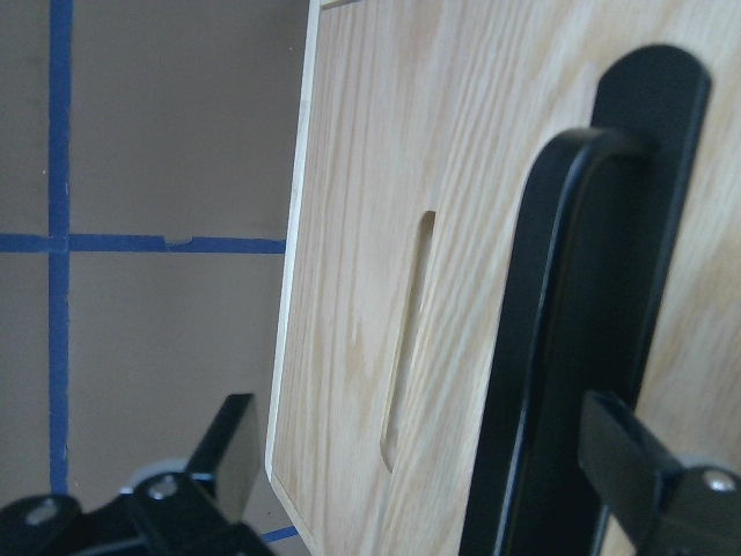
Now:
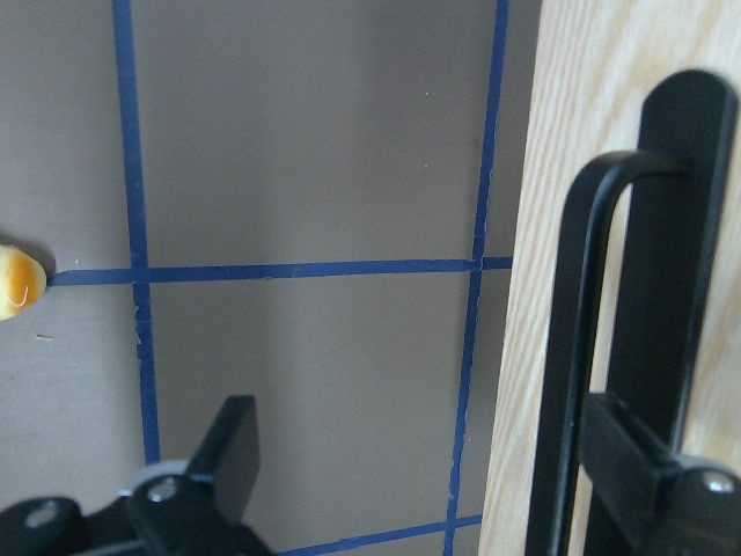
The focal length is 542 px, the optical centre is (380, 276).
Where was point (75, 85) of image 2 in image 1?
out of view
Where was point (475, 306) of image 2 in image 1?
[63, 302]
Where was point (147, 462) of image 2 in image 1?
out of view
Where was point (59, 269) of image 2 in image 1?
out of view
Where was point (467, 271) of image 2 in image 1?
[41, 252]
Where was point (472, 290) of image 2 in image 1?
[56, 279]
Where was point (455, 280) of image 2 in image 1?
[22, 265]
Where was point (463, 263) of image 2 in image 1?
[33, 240]
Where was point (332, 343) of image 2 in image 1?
out of view
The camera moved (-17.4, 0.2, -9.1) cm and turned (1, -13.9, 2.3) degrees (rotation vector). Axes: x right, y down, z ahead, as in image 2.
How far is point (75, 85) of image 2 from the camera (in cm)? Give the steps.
In image 1: out of view, so can't triangulate
Depth ≈ 30.7 cm
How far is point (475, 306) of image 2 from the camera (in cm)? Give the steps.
In image 1: (63, 302)
Lens distortion: small
With the camera's turn undone = (63, 302) rotated by (-1, 13.9, -2.3) degrees = (221, 317)
Shift in x = 221 - 475 = -254 px
Pixels from centre = 221 - 380 = -159 px
Depth = (focal length * move right - pixels from centre * move ahead) / shift = (542 * (-17.4) - (-159) * (-9.1)) / (-254) = (-9430.8 - 1446.9) / (-254) = -10877.7 / (-254) = 42.8 cm
